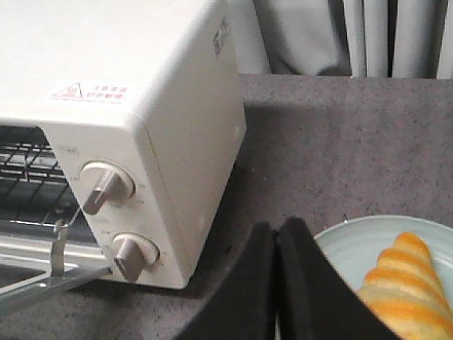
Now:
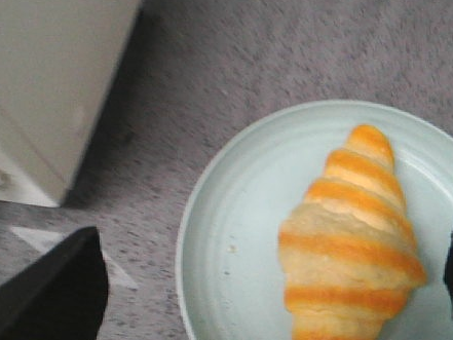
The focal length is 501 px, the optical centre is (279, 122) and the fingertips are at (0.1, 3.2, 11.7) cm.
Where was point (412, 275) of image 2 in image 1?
[449, 332]
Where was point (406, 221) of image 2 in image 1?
[442, 297]
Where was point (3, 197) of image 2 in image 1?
[148, 280]
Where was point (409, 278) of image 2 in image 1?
[446, 334]
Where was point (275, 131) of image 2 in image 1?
[337, 240]
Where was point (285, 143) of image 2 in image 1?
[345, 249]
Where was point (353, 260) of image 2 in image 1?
[401, 318]
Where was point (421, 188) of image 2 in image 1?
out of view
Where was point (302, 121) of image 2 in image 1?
[357, 232]
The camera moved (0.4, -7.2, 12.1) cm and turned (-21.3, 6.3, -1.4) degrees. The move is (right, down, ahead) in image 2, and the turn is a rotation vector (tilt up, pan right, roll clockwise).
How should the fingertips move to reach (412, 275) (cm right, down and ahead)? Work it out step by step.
Match in image 1: (449, 332)
Lens distortion: small
Without the rotation = (449, 332) rotated by (21.3, -6.3, 1.4) degrees = (376, 135)
Shift in y = 135 - 275 = -140 px
Pixels from centre = 135 - 122 = 13 px
Depth = (focal length × move down - pixels from centre × move ahead) / shift = (501 × (-7.2) - 13 × 12.1) / (-140) = (-3607.2 - 157.3) / (-140) = -3764.5 / (-140) = 26.9 cm
Right of the camera = (x - centre x) × depth / focal length = (412 - 279) × 26.9 / 501 = 7.1 cm
Down from the camera = (y - centre y) × depth / focal length = (275 - 122) × 26.9 / 501 = 8.2 cm
Offset = (right, down, depth) - fingertips = (7.1, 8.2, 26.9) - (0.1, 3.2, 11.7) = (7.0, 5.0, 15.2) cm
Is that point where the fingertips would close? no
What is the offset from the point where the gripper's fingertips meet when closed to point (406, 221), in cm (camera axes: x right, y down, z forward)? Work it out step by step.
Match in image 1: (442, 297)
Lens distortion: small
Without the rotation = (442, 297) rotated by (21.3, -6.3, 1.4) degrees = (373, 105)
Shift in y = 105 - 221 = -116 px
Pixels from centre = 105 - 122 = -17 px
Depth = (focal length × move down - pixels from centre × move ahead) / shift = (501 × (-7.2) - (-17) × 12.1) / (-116) = (-3607.2 - (-205.7)) / (-116) = -3401.5 / (-116) = 29.3 cm
Right of the camera = (x - centre x) × depth / focal length = (406 - 279) × 29.3 / 501 = 7.4 cm
Down from the camera = (y - centre y) × depth / focal length = (221 - 122) × 29.3 / 501 = 5.8 cm
Offset = (right, down, depth) - fingertips = (7.4, 5.8, 29.3) - (0.1, 3.2, 11.7) = (7.3, 2.6, 17.6) cm
Is that point where the fingertips would close? no
